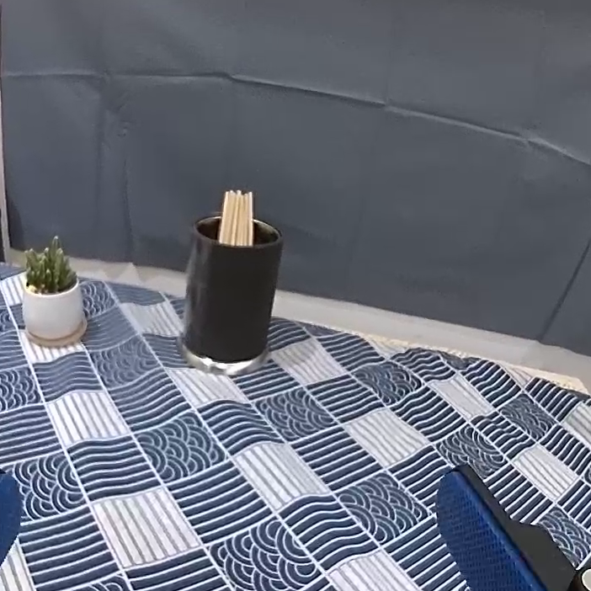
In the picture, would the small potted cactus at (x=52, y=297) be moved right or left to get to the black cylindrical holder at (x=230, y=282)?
Right.
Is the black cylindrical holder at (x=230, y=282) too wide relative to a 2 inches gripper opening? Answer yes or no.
Yes.
